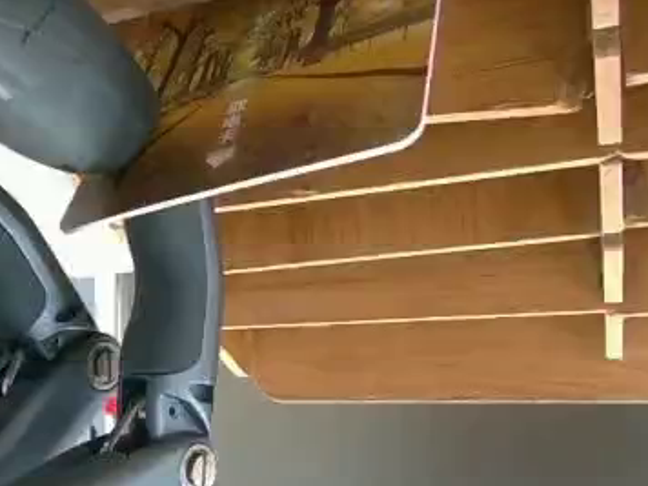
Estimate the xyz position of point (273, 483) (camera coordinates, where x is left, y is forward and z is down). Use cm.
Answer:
(1.9, 30.4, 9.4)

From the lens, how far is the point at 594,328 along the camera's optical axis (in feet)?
0.72

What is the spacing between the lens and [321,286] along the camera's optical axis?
21.3 centimetres

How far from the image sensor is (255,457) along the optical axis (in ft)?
1.01

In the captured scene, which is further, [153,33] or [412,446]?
[412,446]

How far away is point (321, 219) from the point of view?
0.20 meters

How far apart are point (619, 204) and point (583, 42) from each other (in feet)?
0.12

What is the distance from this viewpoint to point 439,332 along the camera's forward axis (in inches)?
8.96

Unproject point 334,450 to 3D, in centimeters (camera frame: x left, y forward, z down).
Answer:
(-0.3, 30.0, 7.9)

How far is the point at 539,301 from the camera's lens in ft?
0.65

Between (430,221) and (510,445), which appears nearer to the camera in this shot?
(430,221)

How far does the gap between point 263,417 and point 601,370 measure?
0.14 m

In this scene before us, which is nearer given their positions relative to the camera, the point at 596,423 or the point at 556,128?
the point at 556,128

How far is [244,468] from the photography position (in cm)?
30.9

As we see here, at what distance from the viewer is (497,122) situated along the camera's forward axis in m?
0.16

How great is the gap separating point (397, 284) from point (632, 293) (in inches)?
2.02

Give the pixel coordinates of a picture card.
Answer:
[293, 73]

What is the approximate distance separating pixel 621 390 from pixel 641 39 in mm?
106
